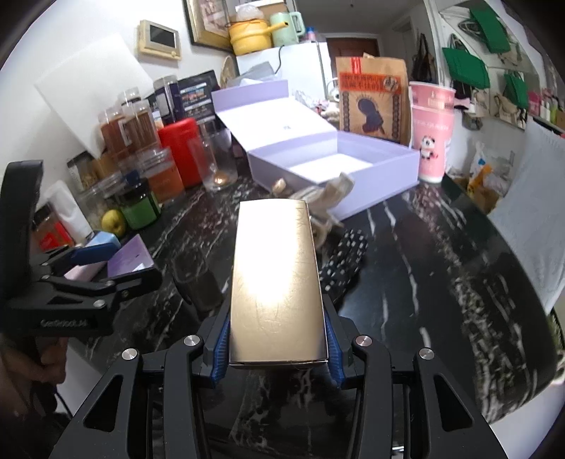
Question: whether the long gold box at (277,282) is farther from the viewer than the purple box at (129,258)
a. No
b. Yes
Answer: a. No

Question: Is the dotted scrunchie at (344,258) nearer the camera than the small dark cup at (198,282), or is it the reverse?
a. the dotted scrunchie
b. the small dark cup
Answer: b. the small dark cup

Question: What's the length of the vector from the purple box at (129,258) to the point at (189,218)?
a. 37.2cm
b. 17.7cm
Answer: b. 17.7cm

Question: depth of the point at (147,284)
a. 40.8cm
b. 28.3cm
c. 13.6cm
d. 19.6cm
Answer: c. 13.6cm

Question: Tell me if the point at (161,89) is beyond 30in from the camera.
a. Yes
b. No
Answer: b. No

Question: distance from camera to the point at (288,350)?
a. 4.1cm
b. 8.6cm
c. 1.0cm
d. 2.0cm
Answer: b. 8.6cm

